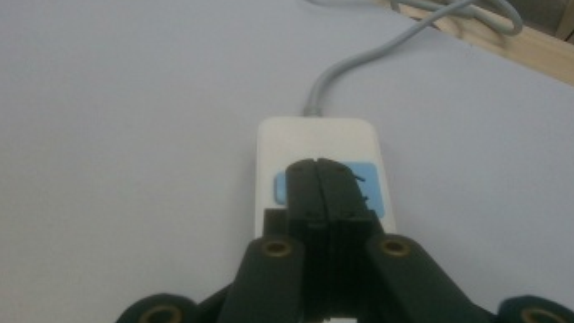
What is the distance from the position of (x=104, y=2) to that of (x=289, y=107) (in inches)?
7.68

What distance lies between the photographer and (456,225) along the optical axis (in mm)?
217

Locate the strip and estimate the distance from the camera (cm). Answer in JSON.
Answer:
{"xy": [314, 135], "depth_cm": 20.9}

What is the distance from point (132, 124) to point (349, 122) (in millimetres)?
143

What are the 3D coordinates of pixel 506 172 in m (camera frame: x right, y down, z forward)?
(0.146, 0.007, 0.242)

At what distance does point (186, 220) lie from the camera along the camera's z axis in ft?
0.676

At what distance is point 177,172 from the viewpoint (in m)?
0.223

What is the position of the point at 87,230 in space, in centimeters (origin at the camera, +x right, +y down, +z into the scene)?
(-11.1, 3.9, 19.9)

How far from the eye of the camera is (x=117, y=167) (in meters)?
0.222

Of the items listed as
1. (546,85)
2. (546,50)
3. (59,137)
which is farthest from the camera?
(546,50)

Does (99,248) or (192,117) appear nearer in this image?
(99,248)

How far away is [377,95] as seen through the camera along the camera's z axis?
0.892 feet

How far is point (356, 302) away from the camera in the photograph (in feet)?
0.264

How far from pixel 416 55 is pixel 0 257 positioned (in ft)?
1.028

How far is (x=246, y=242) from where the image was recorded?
0.202 meters

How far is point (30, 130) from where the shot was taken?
0.764 feet

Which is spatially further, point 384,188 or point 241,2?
point 241,2

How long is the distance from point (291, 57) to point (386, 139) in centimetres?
10.0
